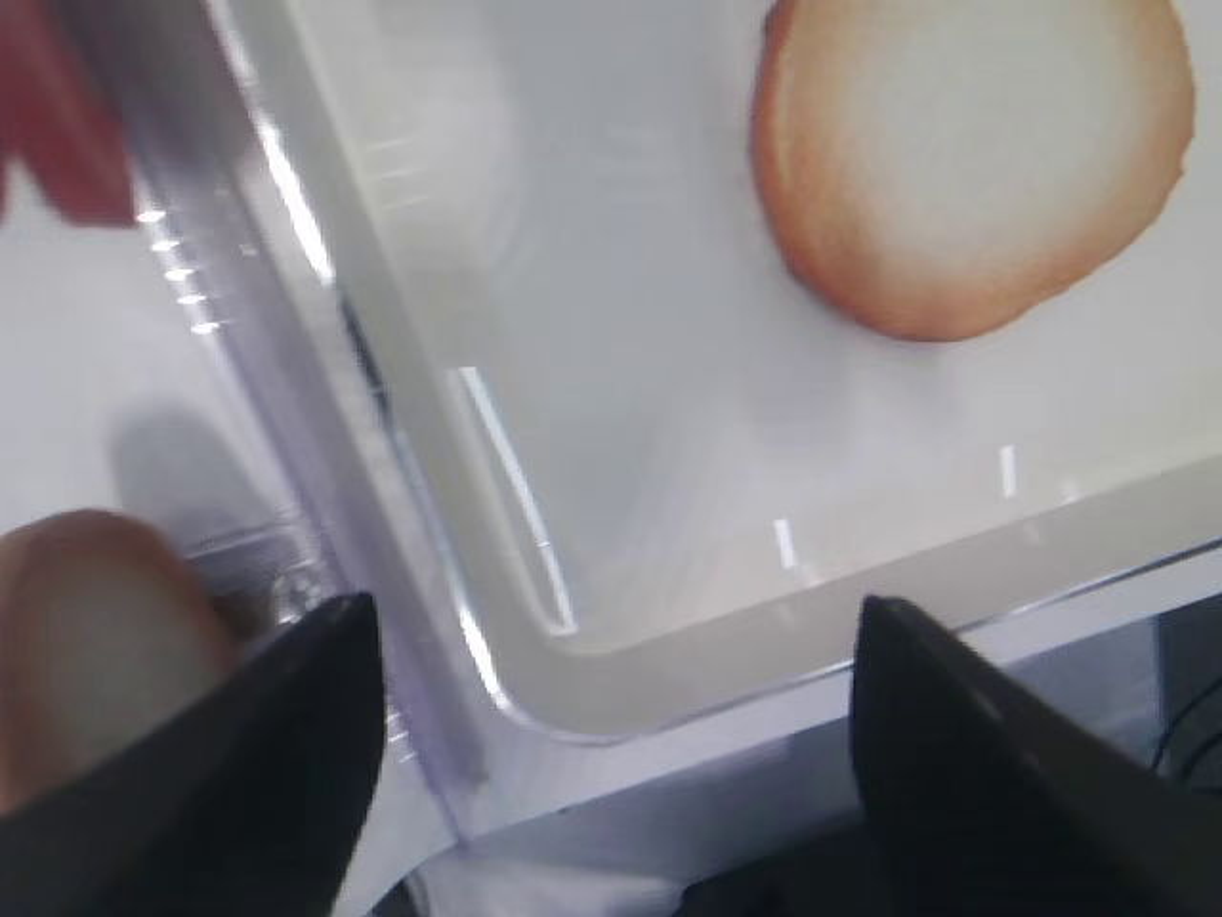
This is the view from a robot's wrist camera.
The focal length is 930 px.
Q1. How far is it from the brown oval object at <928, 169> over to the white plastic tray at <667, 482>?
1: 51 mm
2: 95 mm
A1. 2: 95 mm

